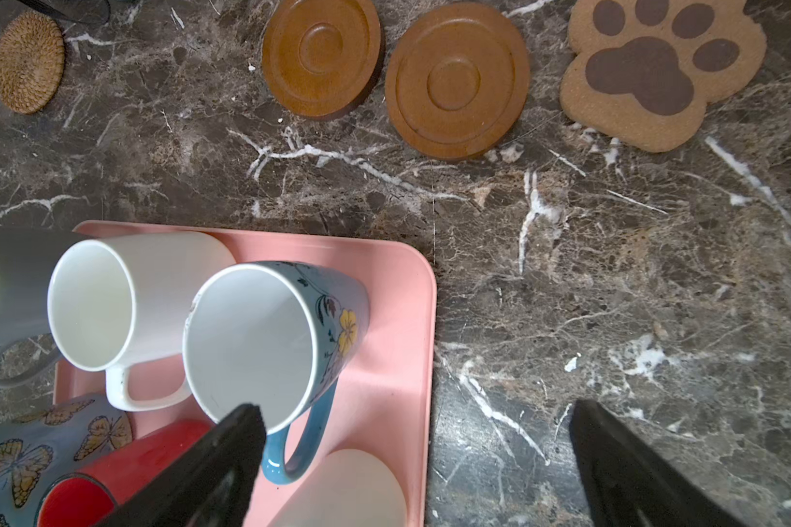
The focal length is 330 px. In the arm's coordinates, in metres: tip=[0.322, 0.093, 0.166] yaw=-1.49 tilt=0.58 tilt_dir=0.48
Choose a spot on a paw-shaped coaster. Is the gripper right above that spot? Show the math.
Paw-shaped coaster: pixel (667, 45)
Going straight down, the gripper lands at: (465, 318)
Gap right in the image ≈ 0.137 m
Gap up in the image ≈ 0.175 m
Image right, in the arm's axes = (cos(yaw), sin(yaw)) = (cos(-1.49), sin(-1.49)) = (0.081, -0.997)
Image up, in the arm's axes = (-sin(yaw), cos(yaw)) = (0.997, 0.081)
Move = gap right * image right + gap up * image up = 0.137 * (0.081, -0.997) + 0.175 * (0.997, 0.081) = (0.186, -0.122) m
New position = tip + move = (0.322, 0.093) + (0.186, -0.122) = (0.508, -0.029) m
Length of the move = sqrt(0.186^2 + (-0.122)^2) = 0.222 m
Lined up (within 0.02 m)? 0.222 >= 0.02, so no
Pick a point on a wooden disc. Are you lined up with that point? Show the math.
Wooden disc: pixel (458, 77)
Going straight down, the gripper lands at: (465, 318)
Gap right in the image ≈ -0.002 m
Gap up in the image ≈ 0.171 m
Image right, in the arm's axes = (cos(yaw), sin(yaw)) = (cos(-1.49), sin(-1.49)) = (0.081, -0.997)
Image up, in the arm's axes = (-sin(yaw), cos(yaw)) = (0.997, 0.081)
Move = gap right * image right + gap up * image up = -0.002 * (0.081, -0.997) + 0.171 * (0.997, 0.081) = (0.170, 0.016) m
New position = tip + move = (0.322, 0.093) + (0.170, 0.016) = (0.492, 0.109) m
Length of the move = sqrt(0.170^2 + 0.016^2) = 0.171 m
Lined up (within 0.02 m)? 0.171 >= 0.02, so no
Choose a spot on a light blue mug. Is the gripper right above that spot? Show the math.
Light blue mug: pixel (278, 322)
Going straight down, the gripper lands at: (465, 318)
Gap right in the image ≈ -0.127 m
Gap up in the image ≈ 0.000 m
Image right, in the arm's axes = (cos(yaw), sin(yaw)) = (cos(-1.49), sin(-1.49)) = (0.081, -0.997)
Image up, in the arm's axes = (-sin(yaw), cos(yaw)) = (0.997, 0.081)
Move = gap right * image right + gap up * image up = -0.127 * (0.081, -0.997) + 0.000 * (0.997, 0.081) = (-0.010, 0.127) m
New position = tip + move = (0.322, 0.093) + (-0.010, 0.127) = (0.312, 0.220) m
Length of the move = sqrt((-0.010)^2 + 0.127^2) = 0.127 m
Lined up (within 0.02 m)? 0.127 >= 0.02, so no
